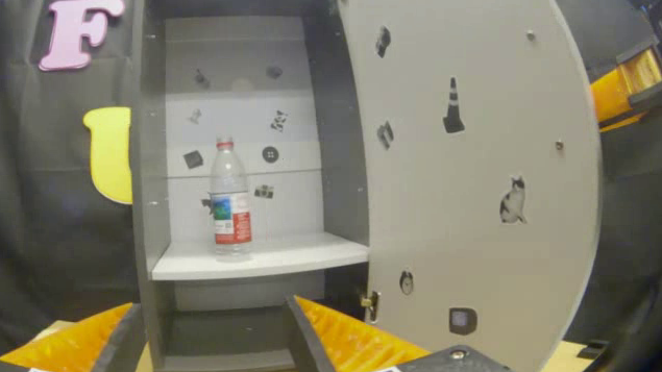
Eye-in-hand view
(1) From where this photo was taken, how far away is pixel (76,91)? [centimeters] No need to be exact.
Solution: Roughly 75 centimeters.
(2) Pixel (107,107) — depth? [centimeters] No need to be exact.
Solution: Roughly 78 centimeters.
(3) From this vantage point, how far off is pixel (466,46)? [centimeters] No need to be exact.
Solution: Pixel (466,46) sits about 29 centimeters away.
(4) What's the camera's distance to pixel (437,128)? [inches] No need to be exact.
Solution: About 15 inches.
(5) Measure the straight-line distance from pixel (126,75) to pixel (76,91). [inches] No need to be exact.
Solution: 7 inches
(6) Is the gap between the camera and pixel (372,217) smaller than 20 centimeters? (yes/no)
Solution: No
